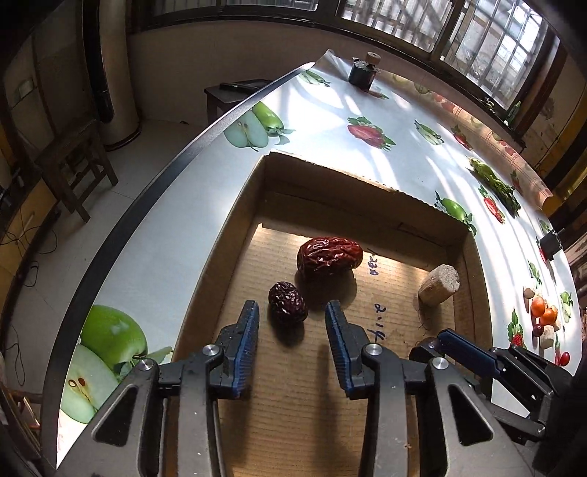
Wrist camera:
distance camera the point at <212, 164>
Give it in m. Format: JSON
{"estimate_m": 0.164}
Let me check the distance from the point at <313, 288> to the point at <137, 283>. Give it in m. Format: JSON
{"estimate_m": 0.113}
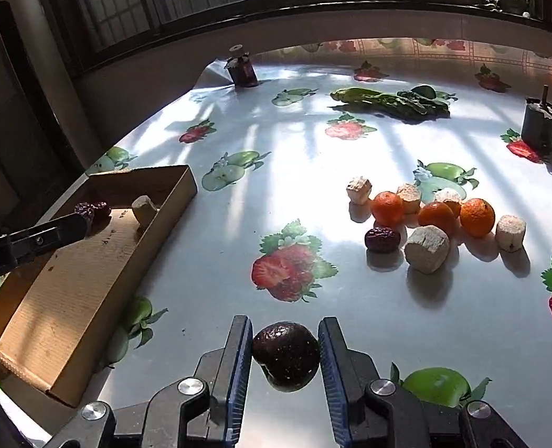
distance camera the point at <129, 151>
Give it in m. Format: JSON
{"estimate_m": 0.545}
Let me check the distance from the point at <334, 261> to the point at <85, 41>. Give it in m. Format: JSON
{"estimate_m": 2.317}
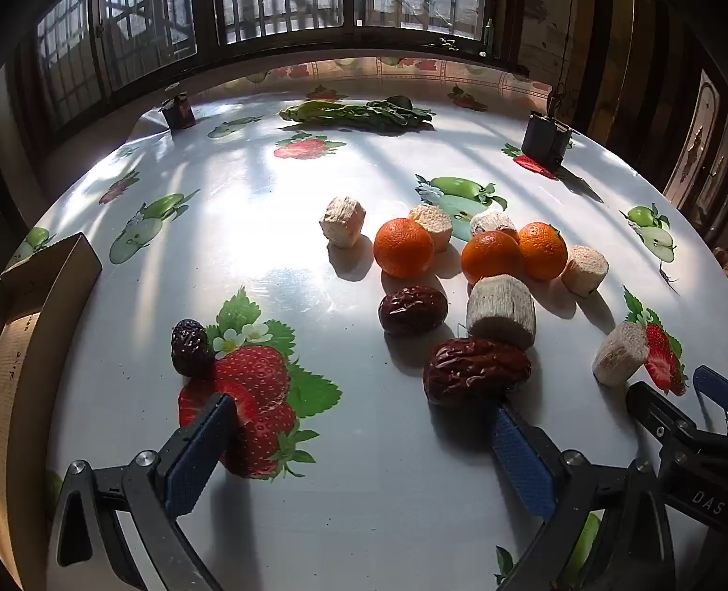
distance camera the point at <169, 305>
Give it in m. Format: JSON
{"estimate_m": 0.140}
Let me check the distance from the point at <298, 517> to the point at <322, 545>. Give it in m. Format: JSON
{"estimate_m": 0.014}
